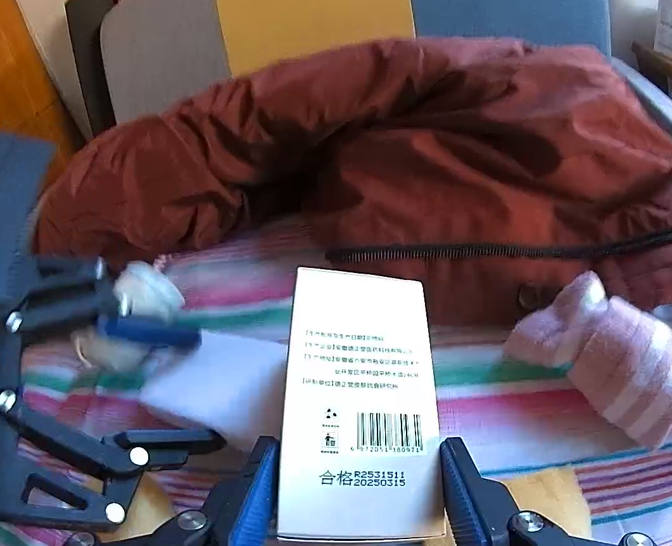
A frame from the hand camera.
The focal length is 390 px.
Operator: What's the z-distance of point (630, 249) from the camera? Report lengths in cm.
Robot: 17.2
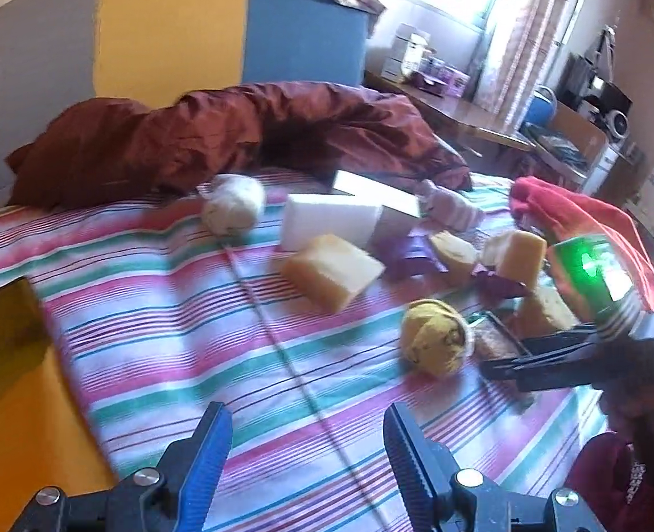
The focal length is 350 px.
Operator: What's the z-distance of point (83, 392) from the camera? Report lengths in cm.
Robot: 18.6
